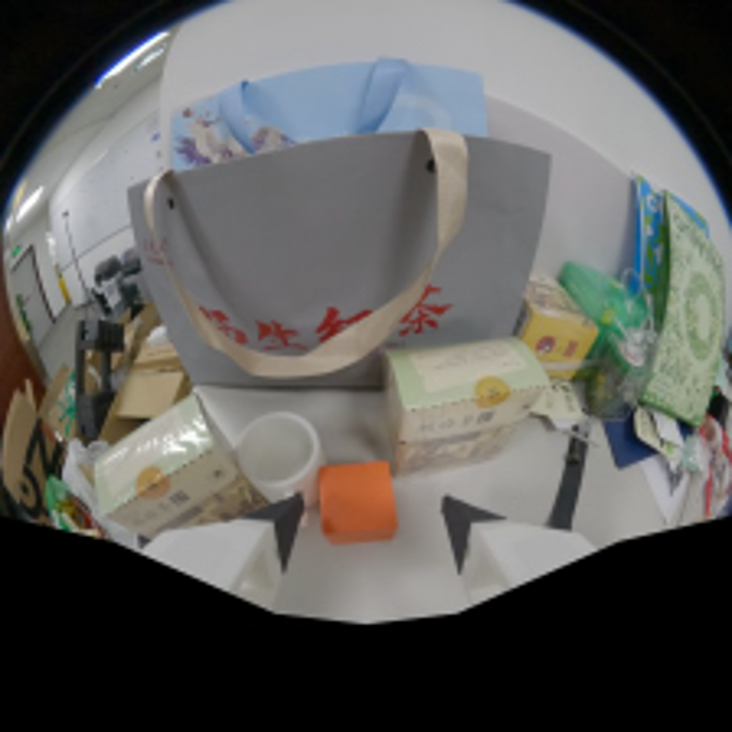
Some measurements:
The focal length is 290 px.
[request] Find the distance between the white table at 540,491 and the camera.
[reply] ~20.7 cm
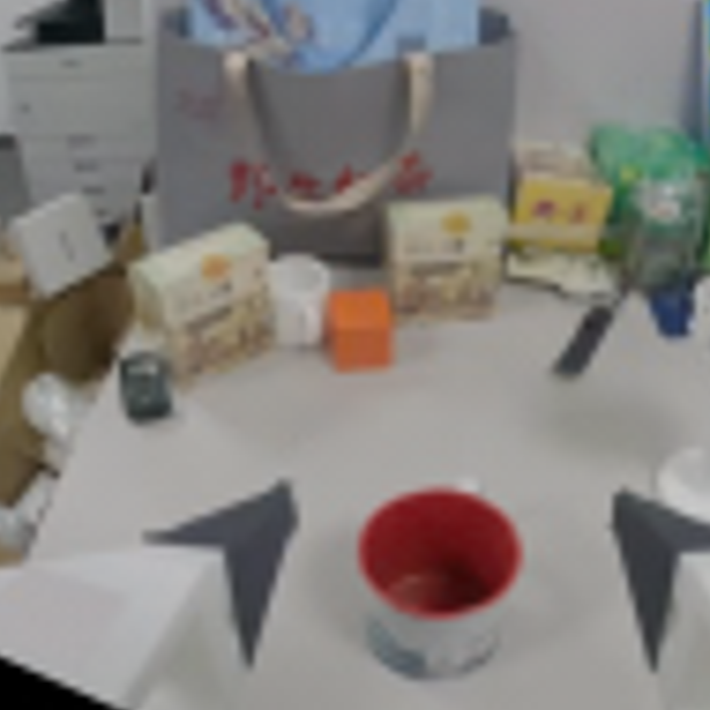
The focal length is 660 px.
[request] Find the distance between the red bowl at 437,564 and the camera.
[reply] ~39.6 cm
